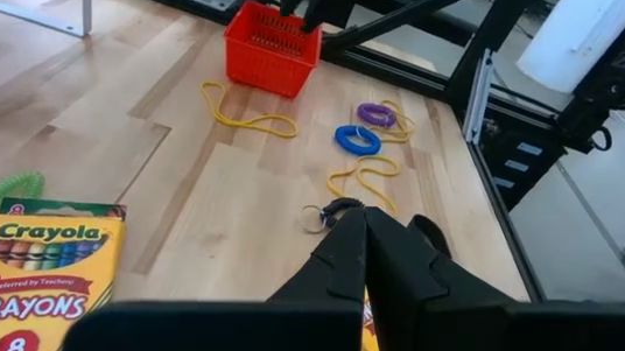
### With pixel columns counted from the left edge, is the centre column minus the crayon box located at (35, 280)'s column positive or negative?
positive

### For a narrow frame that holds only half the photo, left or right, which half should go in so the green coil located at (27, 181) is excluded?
right

